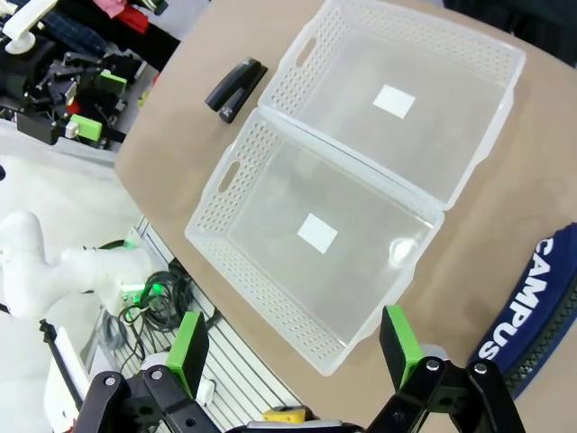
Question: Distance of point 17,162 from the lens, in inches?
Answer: 46.8 inches

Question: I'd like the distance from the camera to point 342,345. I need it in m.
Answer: 0.393 metres

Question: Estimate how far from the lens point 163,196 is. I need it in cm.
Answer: 61.8 centimetres

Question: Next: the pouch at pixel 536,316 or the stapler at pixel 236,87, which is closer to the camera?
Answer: The pouch

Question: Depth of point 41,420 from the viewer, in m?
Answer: 1.512 metres

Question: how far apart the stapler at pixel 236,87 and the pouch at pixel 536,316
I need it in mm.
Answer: 528 millimetres

